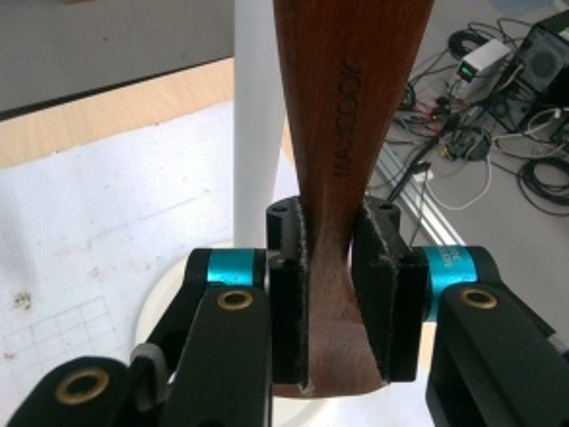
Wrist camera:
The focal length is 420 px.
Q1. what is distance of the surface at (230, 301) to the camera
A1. 7.0 centimeters, roughly.

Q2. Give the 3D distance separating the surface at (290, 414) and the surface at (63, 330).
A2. Around 23.7 centimeters, point to point.

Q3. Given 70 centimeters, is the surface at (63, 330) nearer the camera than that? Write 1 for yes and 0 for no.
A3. 1

